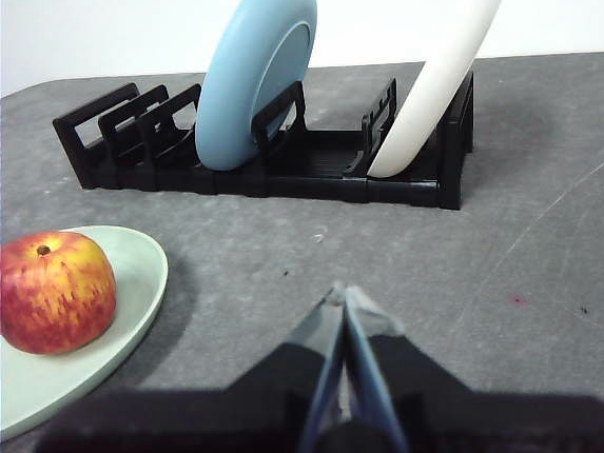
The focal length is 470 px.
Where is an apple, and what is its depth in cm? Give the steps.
Position in the image: (59, 292)
Edge pixels: (57, 231), (57, 352)
Size in the image = 352 - 231 = 121 px
Physical size ≈ 7.4 cm
Depth = focal length × physical size / size in the image = 470 × 7.4 / 121 = 28.7 cm
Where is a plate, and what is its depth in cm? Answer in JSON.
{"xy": [264, 51], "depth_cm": 35.4}
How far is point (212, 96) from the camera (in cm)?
35.2
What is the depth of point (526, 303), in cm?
29.1
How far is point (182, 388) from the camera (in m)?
0.274
